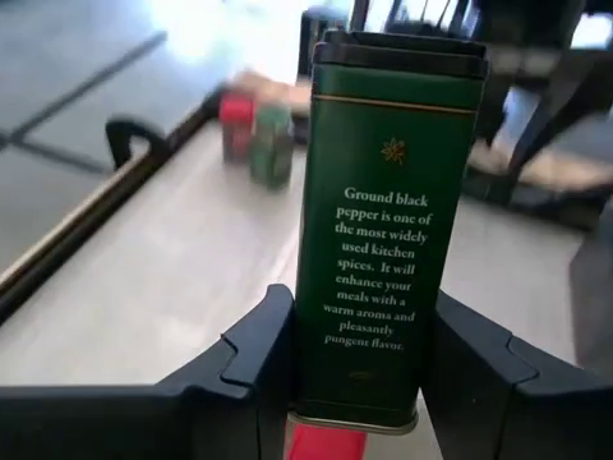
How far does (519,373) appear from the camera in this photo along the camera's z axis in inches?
2.37

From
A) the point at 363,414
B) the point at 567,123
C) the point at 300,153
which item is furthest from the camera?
the point at 300,153

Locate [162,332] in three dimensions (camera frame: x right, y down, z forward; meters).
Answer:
(-0.141, 0.101, 0.406)

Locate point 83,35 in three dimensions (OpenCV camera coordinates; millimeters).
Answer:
(-1316, -1150, 2449)

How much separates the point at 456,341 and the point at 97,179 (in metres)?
1.815

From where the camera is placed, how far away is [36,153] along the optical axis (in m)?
1.727

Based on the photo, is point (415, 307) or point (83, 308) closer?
point (415, 307)

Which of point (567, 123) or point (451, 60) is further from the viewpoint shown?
point (567, 123)

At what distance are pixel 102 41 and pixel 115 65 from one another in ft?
0.983

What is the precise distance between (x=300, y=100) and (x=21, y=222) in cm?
128.4

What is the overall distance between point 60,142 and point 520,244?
6.163ft

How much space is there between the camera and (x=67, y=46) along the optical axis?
2.338 metres

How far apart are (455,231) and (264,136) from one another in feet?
0.898

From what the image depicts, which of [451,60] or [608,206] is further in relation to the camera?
[608,206]

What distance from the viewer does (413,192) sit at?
76 mm

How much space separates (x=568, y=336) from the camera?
447 mm

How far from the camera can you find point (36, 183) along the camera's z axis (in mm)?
1615

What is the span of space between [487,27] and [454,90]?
24.6 cm

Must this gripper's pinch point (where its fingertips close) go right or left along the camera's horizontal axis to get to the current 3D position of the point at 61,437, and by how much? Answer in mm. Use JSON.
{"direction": "left", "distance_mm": 33}

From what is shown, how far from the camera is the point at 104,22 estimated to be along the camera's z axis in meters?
2.575

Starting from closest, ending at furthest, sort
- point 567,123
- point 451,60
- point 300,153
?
point 451,60 < point 567,123 < point 300,153

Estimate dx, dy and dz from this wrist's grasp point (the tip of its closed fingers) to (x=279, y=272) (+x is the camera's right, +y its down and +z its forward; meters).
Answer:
(-0.042, 0.028, 0.359)

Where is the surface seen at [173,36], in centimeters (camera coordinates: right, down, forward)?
(-80.8, -117.1, 251.5)

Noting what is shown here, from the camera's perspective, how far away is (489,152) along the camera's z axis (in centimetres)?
60.5

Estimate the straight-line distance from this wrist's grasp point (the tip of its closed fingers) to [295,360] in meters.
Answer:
0.025

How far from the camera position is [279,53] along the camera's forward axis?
8.029 ft

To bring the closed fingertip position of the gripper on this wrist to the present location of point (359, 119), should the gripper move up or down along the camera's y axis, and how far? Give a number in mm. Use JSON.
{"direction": "up", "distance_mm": 40}
